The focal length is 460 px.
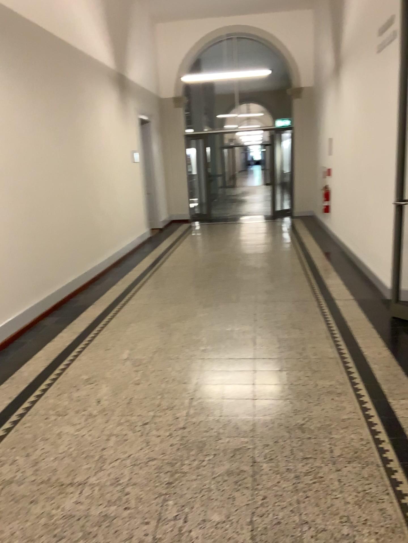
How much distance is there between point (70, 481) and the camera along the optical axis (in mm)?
2234

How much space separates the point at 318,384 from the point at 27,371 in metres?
2.15

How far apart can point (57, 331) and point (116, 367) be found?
1096mm

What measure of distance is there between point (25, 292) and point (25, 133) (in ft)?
5.09

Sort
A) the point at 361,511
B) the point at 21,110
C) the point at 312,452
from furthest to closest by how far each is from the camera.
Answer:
1. the point at 21,110
2. the point at 312,452
3. the point at 361,511

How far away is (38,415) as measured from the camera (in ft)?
9.33

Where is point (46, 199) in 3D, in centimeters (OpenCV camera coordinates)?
(-170, -76, 490)

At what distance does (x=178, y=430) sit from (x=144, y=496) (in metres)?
0.53

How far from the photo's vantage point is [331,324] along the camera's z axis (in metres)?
4.04

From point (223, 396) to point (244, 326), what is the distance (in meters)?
1.27

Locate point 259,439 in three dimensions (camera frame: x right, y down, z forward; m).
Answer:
(0.29, 0.92, 2.47)

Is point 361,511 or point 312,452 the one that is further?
point 312,452

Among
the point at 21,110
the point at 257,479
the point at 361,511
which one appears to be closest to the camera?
the point at 361,511

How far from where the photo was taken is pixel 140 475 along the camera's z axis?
225cm

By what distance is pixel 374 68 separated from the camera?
15.6 ft

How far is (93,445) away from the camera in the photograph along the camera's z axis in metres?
2.51

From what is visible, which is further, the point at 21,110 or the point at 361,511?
the point at 21,110

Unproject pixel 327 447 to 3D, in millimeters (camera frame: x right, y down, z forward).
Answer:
(633, 921, 2363)

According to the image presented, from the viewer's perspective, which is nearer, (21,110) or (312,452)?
(312,452)

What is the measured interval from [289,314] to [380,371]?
1322 mm

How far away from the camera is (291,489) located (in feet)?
6.86

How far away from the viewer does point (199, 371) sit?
10.9 feet

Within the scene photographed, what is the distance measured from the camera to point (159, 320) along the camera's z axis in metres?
4.45
